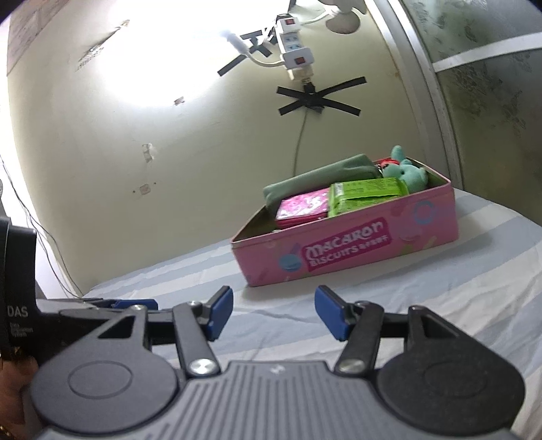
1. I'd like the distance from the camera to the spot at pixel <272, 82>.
53.5cm
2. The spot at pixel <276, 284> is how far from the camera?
33.7cm
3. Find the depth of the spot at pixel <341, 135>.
57.4cm
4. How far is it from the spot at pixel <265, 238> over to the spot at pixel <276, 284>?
6.9cm
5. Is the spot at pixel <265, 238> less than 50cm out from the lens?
Yes
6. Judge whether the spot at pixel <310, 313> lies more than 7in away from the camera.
Yes
